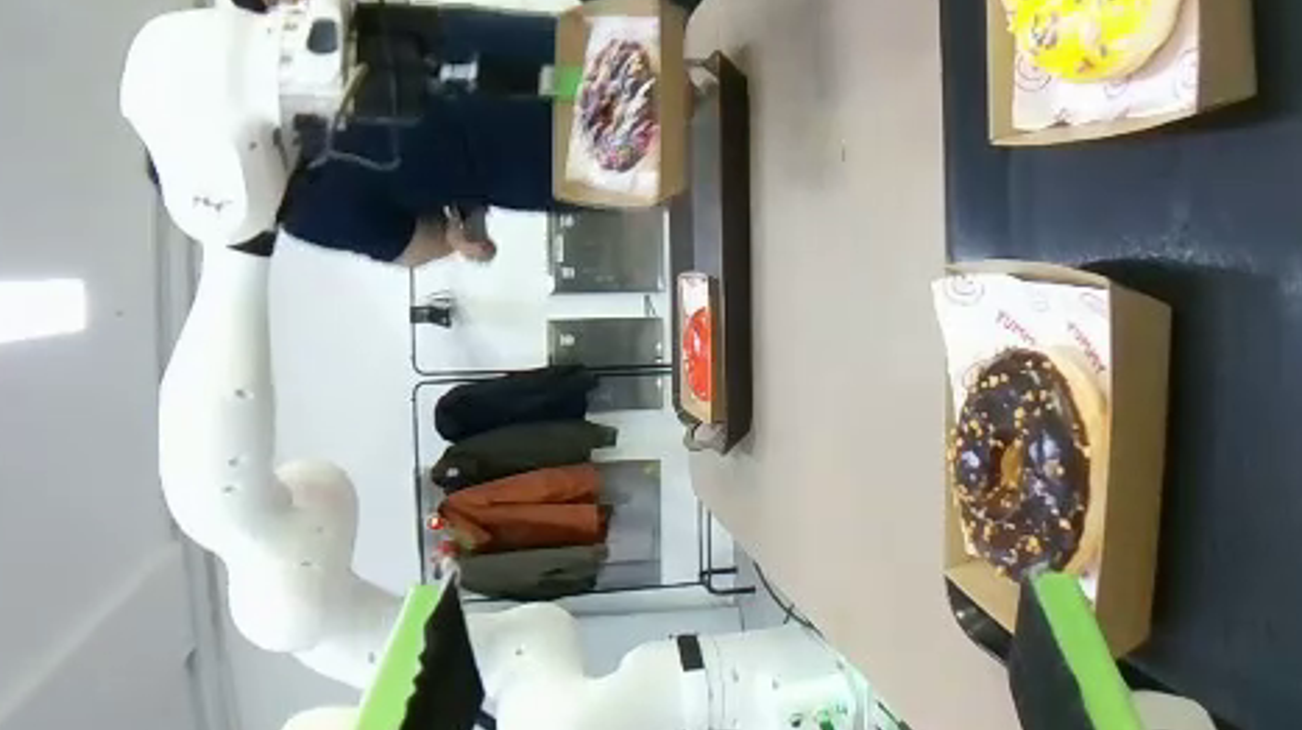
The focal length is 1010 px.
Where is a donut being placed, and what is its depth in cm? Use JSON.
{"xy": [614, 101], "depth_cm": 71.2}
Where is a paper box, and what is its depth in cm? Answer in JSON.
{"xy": [645, 18], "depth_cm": 68.8}
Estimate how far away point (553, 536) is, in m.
4.070
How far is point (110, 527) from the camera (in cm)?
302.7
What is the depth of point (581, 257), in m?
4.299
